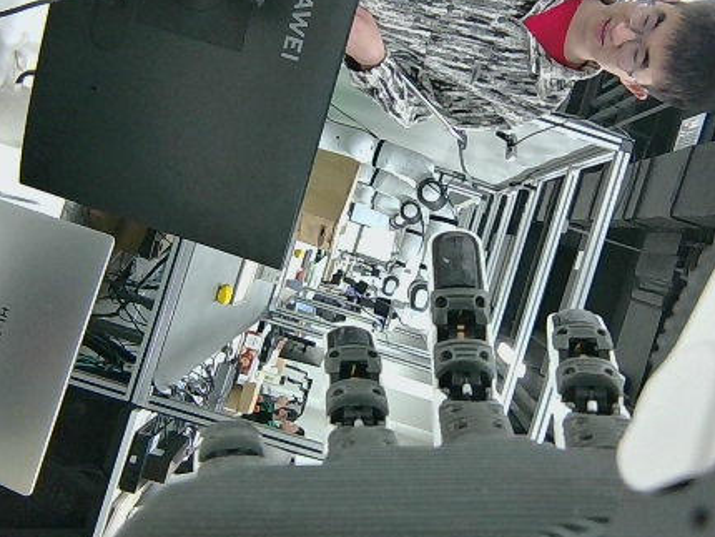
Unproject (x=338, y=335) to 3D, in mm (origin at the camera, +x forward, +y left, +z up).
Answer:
(258, 6, -22)

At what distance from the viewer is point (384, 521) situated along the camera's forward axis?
0.114 metres

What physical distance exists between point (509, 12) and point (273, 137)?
2.499 ft

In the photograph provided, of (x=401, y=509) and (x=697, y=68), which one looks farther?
(x=697, y=68)

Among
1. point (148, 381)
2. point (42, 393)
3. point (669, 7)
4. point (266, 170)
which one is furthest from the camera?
point (148, 381)

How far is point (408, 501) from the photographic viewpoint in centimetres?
11.3

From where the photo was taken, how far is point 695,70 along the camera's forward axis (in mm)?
1226

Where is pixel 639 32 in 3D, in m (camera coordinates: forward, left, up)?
(1.244, -0.468, 0.392)

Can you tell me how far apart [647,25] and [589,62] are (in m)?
0.151

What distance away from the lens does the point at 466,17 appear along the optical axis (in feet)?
4.552

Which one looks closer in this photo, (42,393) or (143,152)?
(143,152)

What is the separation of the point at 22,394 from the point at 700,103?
1128 mm

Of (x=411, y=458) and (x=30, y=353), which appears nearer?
(x=411, y=458)

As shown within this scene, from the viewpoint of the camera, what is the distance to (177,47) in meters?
0.802

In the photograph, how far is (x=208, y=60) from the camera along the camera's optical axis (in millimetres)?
796

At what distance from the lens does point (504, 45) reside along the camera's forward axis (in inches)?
55.15

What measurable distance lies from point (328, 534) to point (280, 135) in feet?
2.290

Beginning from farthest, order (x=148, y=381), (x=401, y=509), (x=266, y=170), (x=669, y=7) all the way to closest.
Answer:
(x=148, y=381) > (x=669, y=7) > (x=266, y=170) > (x=401, y=509)

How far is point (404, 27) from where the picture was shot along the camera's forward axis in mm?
1411

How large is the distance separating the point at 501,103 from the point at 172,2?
811mm

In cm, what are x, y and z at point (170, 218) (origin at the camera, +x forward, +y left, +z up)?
(83.5, 19.9, 5.4)

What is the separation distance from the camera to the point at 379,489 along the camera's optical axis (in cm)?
11.7

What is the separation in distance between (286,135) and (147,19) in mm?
191
